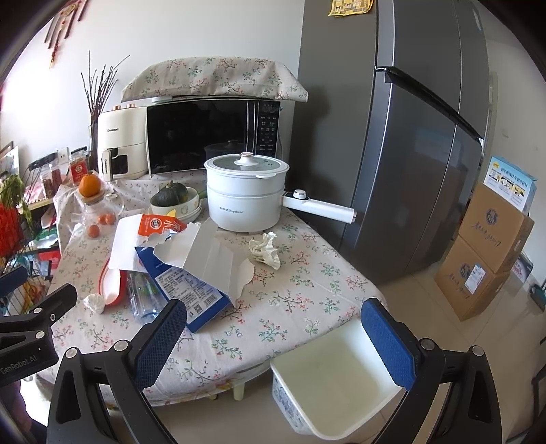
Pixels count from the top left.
depth at the surface at (330, 384): 32.0 centimeters
range to the surface at (363, 349): 38.6 centimeters
measured depth of the surface at (242, 262): 47.4 centimeters
the surface at (166, 102) depth: 48.5 centimeters
